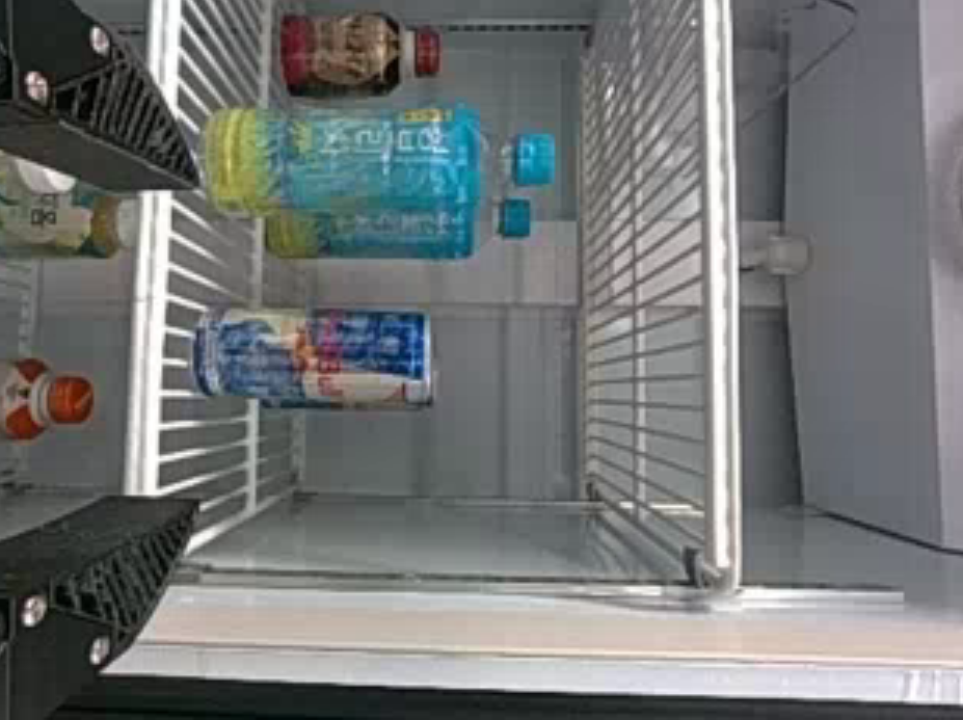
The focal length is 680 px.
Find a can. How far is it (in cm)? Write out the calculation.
Pixel: (316, 356)
Opposite edges: (191, 358), (428, 358)
Size in the image = 428 − 191 = 237 px
Real size ≈ 13.4 cm
Depth = focal length × real size ÷ size in the image = 680 × 13.4 ÷ 237 = 38.4 cm
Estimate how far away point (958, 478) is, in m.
0.448
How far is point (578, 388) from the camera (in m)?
0.670
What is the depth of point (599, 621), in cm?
30.7
